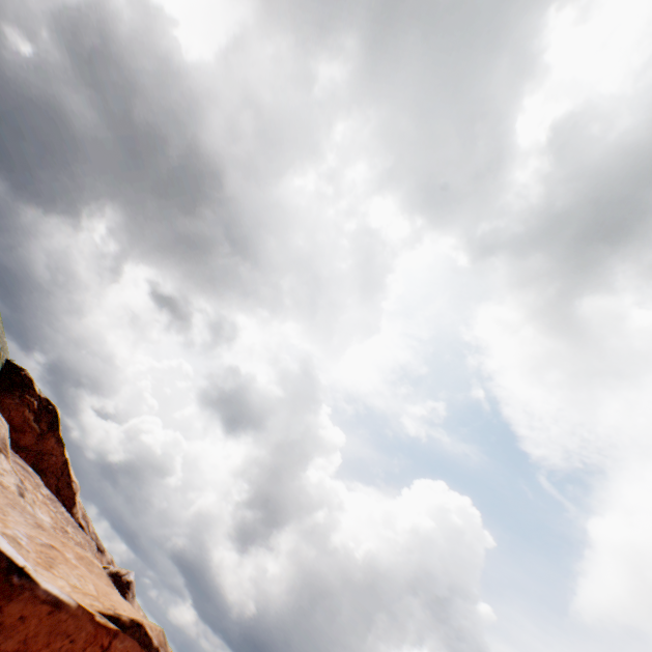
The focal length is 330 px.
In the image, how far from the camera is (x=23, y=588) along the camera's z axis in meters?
8.57

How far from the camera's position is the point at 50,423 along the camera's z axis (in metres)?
47.0

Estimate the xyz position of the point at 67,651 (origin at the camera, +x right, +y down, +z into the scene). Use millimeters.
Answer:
(-7210, 9104, 9262)

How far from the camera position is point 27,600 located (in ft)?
27.9

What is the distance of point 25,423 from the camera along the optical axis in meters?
45.0

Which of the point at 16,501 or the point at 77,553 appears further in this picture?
the point at 16,501

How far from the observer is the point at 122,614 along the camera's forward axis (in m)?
11.0

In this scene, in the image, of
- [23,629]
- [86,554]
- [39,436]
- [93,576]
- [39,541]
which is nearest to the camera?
[23,629]

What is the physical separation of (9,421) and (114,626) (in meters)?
48.6

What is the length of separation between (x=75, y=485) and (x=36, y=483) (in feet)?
61.6

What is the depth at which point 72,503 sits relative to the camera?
4698 cm

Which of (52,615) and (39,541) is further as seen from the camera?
(39,541)

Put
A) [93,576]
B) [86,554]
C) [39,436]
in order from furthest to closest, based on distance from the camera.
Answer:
[39,436]
[86,554]
[93,576]

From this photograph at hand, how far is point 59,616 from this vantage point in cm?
910

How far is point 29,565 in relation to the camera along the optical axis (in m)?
8.98

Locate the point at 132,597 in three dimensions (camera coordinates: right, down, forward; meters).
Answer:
(-14.73, 20.67, 25.20)

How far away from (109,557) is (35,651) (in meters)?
60.2

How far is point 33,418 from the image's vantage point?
46102 millimetres

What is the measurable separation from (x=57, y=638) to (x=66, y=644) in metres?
0.42

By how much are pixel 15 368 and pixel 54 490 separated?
1831 centimetres

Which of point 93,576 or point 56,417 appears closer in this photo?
point 93,576

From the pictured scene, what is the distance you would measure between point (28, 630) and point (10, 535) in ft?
11.4

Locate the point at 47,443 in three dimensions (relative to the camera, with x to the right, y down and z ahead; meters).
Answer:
(-38.22, 16.12, 45.34)
